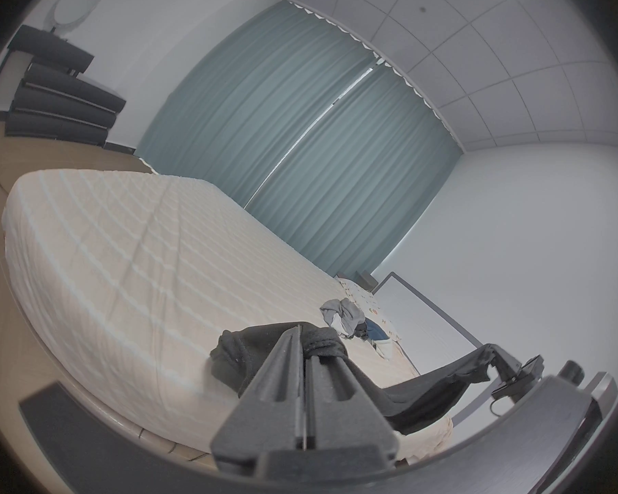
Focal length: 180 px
Input: Say the depth of pixel x=416, y=258. Use cm. Tell me briefly.
Output: The depth is 171 cm.
Input: Q: distance between pixel x=347, y=190 and pixel x=326, y=97? Use cm. Tell me briefly.
Output: It's about 106 cm.
Input: Pixel x=341, y=223 is how far from pixel x=460, y=192? Use cm. Tell me briefly.
Output: Straight line: 148 cm.
Input: Looking at this photo, what's the depth of pixel x=347, y=190? Use cm. Tell me briefly.
Output: The camera is 186 cm from pixel x=347, y=190.
Input: Depth estimate for pixel x=388, y=113, please. Use cm. Tell me briefly.
Output: Maybe 165 cm.
